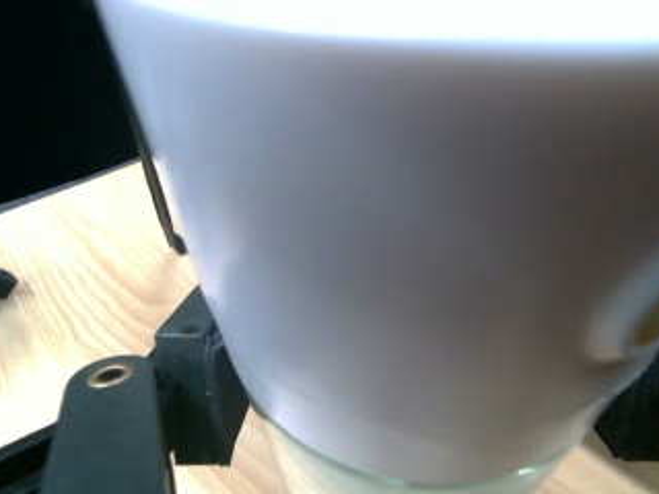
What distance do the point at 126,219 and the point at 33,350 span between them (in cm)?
15.1

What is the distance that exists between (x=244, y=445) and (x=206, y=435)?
0.22 m

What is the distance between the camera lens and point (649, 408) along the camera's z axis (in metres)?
0.07

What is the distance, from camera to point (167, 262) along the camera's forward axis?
1.300 feet

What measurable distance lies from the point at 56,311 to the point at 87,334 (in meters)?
0.04

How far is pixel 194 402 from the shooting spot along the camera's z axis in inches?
2.96

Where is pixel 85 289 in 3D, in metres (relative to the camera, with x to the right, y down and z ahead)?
(-0.195, 0.034, 0.375)

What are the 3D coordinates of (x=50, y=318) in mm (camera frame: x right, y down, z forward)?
(-210, 54, 354)

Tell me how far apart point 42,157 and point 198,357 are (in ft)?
4.36

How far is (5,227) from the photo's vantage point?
43.5 cm

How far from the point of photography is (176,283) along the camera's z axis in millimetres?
378

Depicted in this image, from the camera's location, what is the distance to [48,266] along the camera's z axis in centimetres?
39.6

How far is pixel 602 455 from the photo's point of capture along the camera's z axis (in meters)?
0.26

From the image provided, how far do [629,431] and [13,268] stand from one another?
449 mm

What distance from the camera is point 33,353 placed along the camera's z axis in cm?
33.0

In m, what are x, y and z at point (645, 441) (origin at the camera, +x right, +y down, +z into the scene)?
(0.055, 0.034, 0.074)

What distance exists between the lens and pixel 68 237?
423 millimetres
